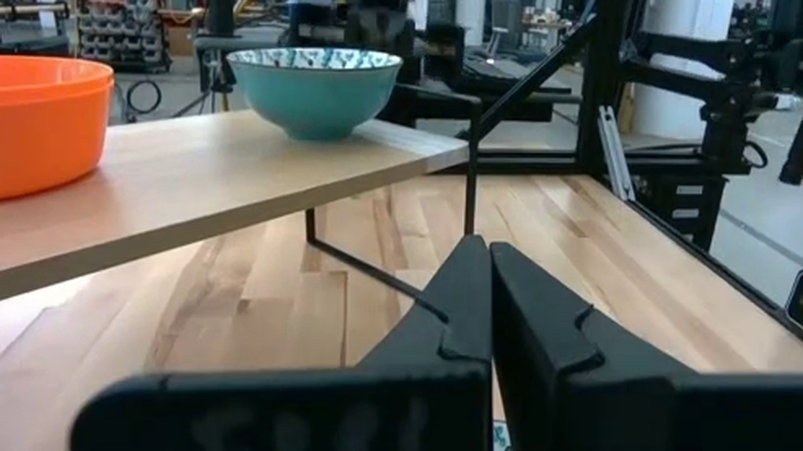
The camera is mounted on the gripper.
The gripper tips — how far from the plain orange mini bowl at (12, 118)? 24.2 cm
